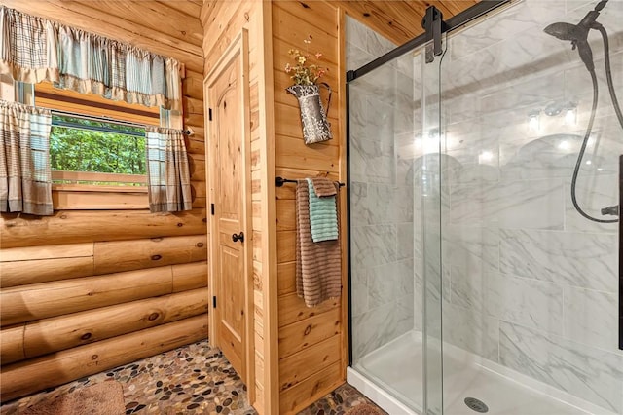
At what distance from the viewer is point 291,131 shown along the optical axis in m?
1.46

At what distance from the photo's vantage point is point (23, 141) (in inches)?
60.0

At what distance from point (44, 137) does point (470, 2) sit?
3140 millimetres

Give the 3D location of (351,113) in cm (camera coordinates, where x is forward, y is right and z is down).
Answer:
(174, 26, -62)

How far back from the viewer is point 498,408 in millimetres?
1466

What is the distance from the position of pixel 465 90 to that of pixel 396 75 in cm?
49

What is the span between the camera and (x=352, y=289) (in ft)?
5.76

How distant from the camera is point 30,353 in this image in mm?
1586

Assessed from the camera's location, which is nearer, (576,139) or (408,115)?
(576,139)

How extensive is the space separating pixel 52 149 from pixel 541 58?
3036 millimetres

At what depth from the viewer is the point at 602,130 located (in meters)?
1.36

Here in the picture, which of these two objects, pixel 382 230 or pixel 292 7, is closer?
pixel 292 7

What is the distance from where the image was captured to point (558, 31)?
1480 mm

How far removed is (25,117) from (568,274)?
3.23 meters

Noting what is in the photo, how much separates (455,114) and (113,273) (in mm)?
2673

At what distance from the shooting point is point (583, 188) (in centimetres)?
142

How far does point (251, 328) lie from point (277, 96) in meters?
1.29

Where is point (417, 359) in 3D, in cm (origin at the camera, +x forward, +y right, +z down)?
(186, 74, 107)

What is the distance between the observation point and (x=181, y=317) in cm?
211

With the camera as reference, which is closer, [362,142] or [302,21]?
[302,21]

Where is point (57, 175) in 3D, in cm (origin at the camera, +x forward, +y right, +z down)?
(170, -163, -20)
